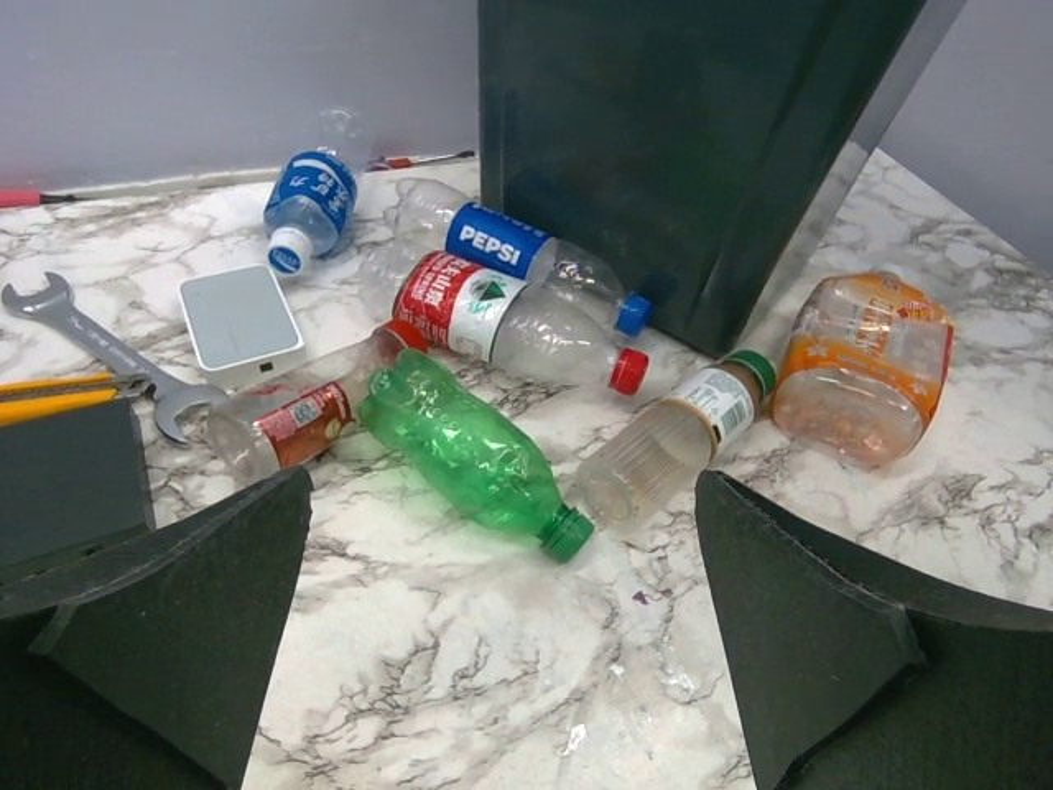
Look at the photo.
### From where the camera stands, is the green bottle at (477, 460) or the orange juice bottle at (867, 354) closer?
The green bottle.

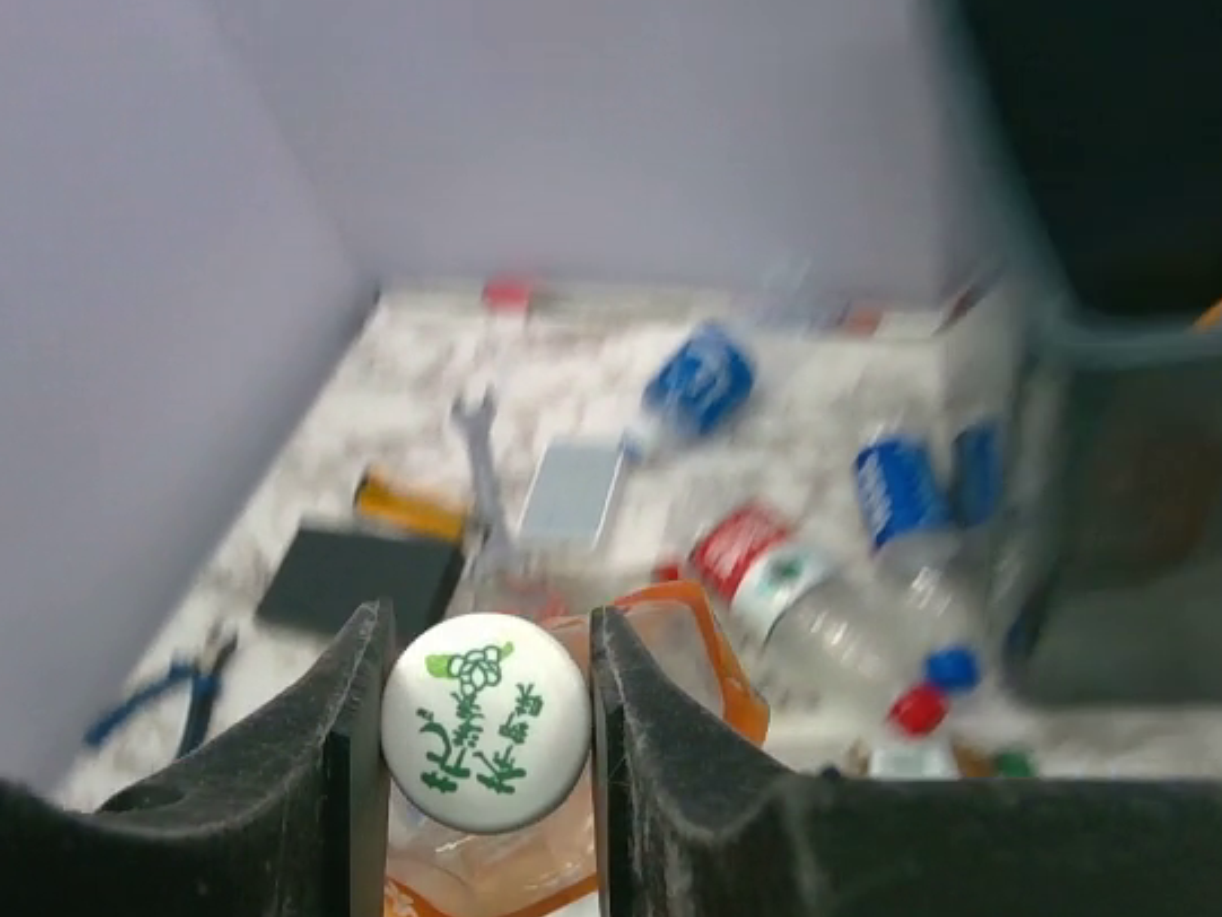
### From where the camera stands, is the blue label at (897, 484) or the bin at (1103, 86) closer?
The bin.

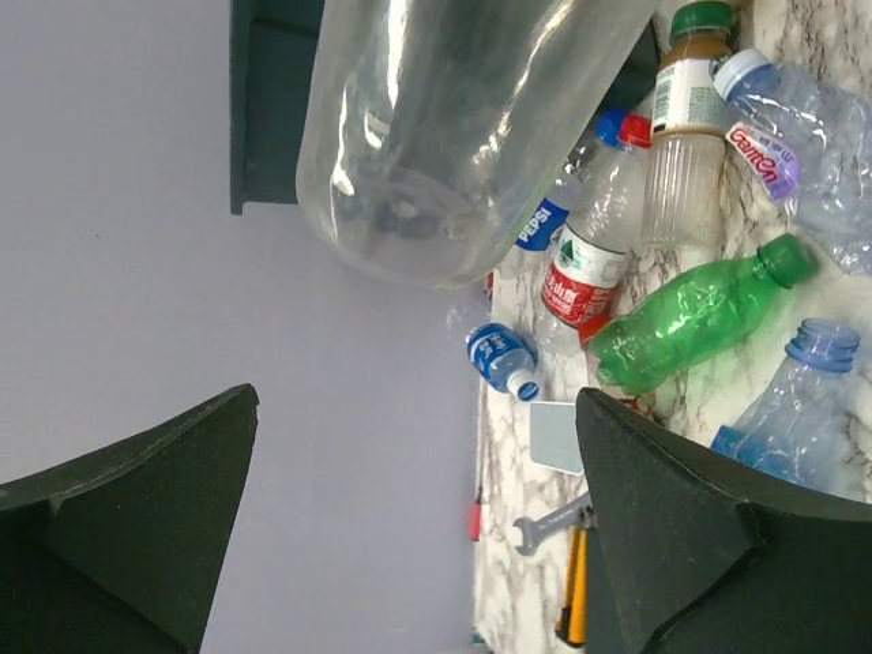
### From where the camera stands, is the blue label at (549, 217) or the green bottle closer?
The green bottle.

